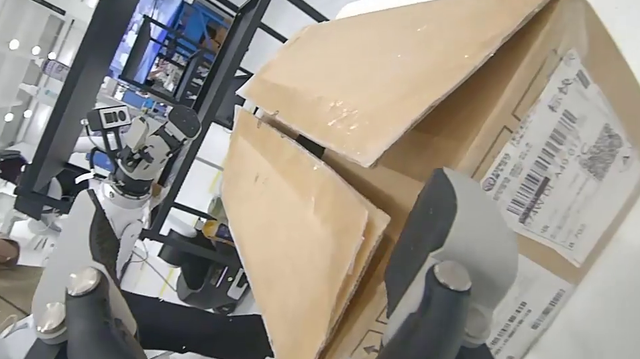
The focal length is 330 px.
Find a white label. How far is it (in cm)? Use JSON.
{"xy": [563, 145], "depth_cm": 15.4}
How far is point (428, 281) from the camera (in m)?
0.073
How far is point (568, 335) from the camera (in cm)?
20.0
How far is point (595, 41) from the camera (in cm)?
14.3
